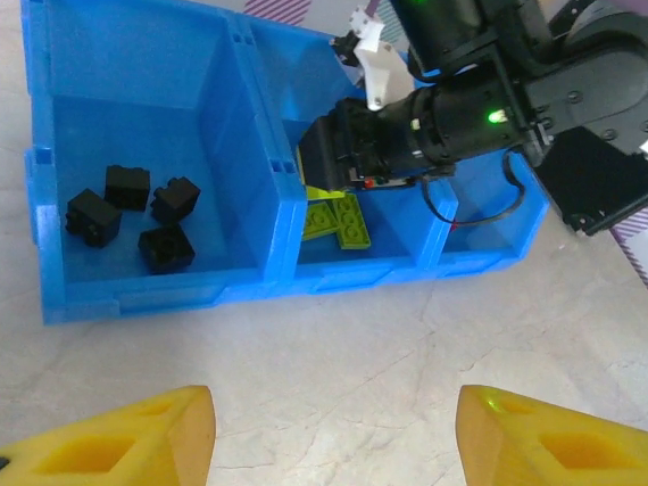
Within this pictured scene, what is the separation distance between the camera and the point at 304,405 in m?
0.356

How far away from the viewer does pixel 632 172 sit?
0.601 metres

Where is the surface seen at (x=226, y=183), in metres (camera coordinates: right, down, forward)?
(-0.084, -0.051, 0.389)

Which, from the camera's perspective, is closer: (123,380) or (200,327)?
(123,380)

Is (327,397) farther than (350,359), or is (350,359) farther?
(350,359)

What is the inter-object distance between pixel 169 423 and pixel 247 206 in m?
0.286

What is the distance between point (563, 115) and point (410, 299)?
26.4 centimetres

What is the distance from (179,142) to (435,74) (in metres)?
0.251

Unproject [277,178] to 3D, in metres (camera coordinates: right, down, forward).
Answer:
(-0.032, -0.045, 0.314)

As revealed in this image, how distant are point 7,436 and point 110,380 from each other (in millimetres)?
62

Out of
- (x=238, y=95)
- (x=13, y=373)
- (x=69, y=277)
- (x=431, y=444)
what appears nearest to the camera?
(x=13, y=373)

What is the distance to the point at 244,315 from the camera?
0.373 meters

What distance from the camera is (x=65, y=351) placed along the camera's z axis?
0.302m

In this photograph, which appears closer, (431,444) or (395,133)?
(395,133)

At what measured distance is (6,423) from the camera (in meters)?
0.269

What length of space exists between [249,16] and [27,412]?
34.9cm

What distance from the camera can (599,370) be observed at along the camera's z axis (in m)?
0.545

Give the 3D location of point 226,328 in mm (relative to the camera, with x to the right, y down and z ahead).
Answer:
(-78, 69, 361)

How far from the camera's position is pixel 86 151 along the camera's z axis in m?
0.381

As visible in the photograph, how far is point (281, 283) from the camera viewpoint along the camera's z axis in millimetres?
338

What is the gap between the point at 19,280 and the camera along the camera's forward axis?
311 millimetres

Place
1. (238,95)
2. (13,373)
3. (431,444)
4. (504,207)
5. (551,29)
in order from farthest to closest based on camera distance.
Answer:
(551,29), (504,207), (431,444), (238,95), (13,373)

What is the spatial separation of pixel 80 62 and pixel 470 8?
311mm
